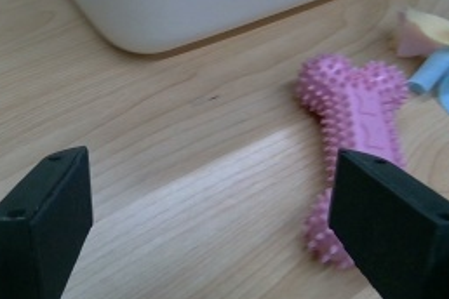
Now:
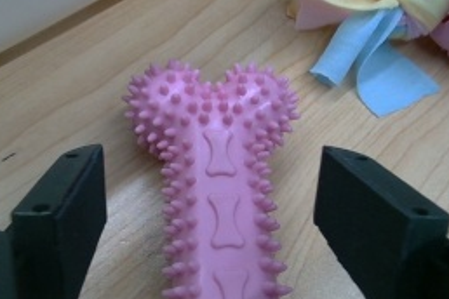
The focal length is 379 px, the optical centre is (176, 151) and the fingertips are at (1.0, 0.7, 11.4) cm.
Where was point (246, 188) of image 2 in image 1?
[383, 124]
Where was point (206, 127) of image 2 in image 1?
[356, 89]
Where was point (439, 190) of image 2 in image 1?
out of view
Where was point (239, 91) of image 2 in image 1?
[375, 74]
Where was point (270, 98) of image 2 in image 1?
[394, 81]
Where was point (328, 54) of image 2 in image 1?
[421, 71]
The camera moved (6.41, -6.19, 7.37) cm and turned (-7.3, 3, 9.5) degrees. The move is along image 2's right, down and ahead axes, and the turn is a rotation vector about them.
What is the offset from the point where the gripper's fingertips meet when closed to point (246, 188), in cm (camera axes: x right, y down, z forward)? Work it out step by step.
In image 1: (383, 124)
Lens distortion: small
Without the rotation = (383, 124) rotated by (7.3, -3, -9.5) degrees = (351, 44)
Shift in y = 44 - 188 = -144 px
Pixels from centre = 44 - 151 = -107 px
Depth = (focal length · move down - pixels from centre · move ahead) / shift = (379 · (-6.19) - (-107) · 7.37) / (-144) = (-2346.01 - (-788.59)) / (-144) = -1557.42 / (-144) = 10.8 cm
Right of the camera = (x - centre x) · depth / focal length = (246 - 176) · 10.8 / 379 = 2.0 cm
Down from the camera = (y - centre y) · depth / focal length = (188 - 151) · 10.8 / 379 = 1.1 cm
From the fingertips = (right, down, depth) - fingertips = (2.0, 1.1, 10.8) - (1.0, 0.7, 11.4) = (1.0, 0.4, -0.6) cm
Would closing now pinch that exact spot? yes
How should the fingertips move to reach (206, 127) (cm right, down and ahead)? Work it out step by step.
In image 1: (356, 89)
Lens distortion: small
Without the rotation = (356, 89) rotated by (7.3, -3, -9.5) degrees = (321, 12)
Shift in x = 321 - 206 = 115 px
Pixels from centre = 321 - 176 = 145 px
Depth = (focal length · move right - pixels from centre · move ahead) / shift = (379 · 6.41 - 145 · 7.37) / 115 = (2429.39 - 1068.65) / 115 = 1360.74 / 115 = 11.8 cm
Right of the camera = (x - centre x) · depth / focal length = (206 - 176) · 11.8 / 379 = 0.9 cm
Down from the camera = (y - centre y) · depth / focal length = (127 - 151) · 11.8 / 379 = -0.7 cm
From the fingertips = (right, down, depth) - fingertips = (0.9, -0.7, 11.8) - (1.0, 0.7, 11.4) = (-0.1, -1.4, 0.4) cm
Would closing now pinch that exact spot? maybe
